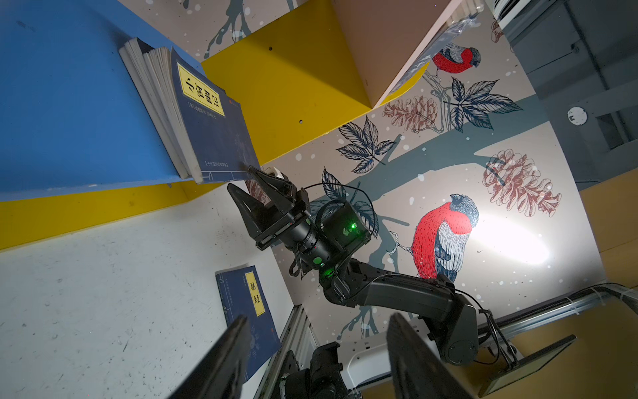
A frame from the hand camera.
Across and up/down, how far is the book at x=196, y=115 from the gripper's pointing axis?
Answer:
left 13.2 cm, up 4.9 cm
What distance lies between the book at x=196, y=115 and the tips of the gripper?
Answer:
approximately 24.4 cm
